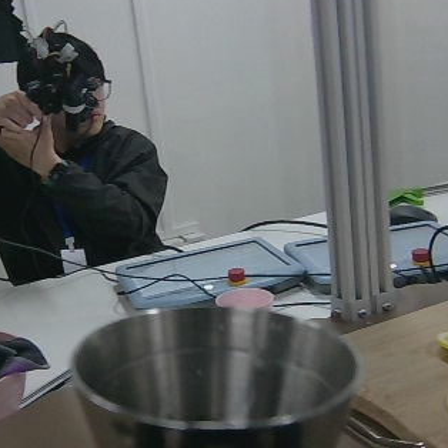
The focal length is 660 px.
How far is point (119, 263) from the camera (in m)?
1.355
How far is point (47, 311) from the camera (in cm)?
115.7
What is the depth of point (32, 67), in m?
1.213
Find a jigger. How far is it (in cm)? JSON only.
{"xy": [216, 405], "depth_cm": 13.0}
